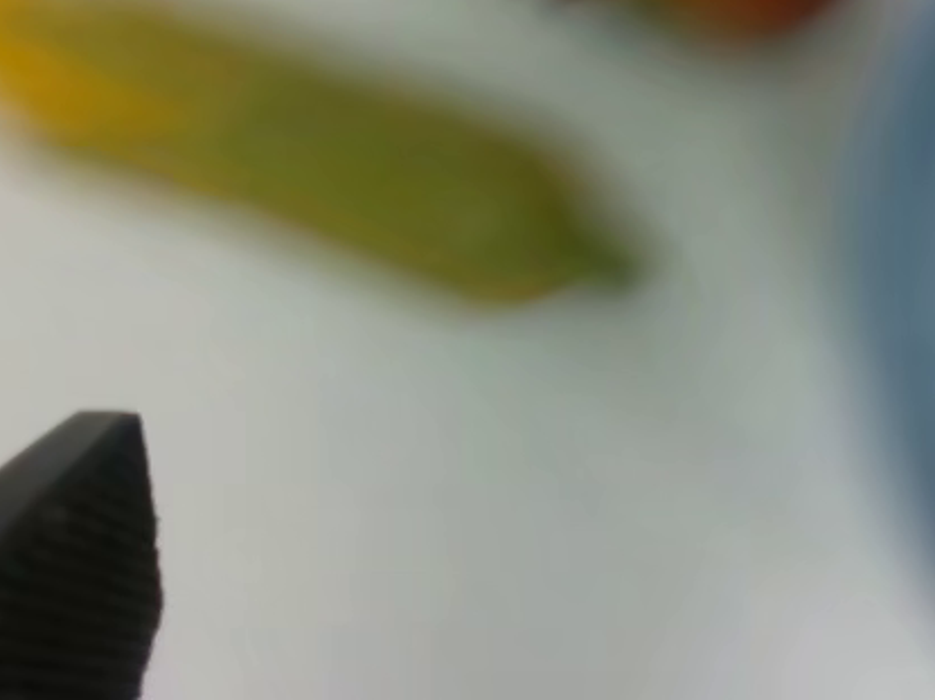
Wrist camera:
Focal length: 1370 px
If only the right half of the picture were kept, would the long yellow-green corn cob be cropped out?

yes

Would a gripper entering from the right border of the photo reach the long yellow-green corn cob sooner than one entering from the left border?

no

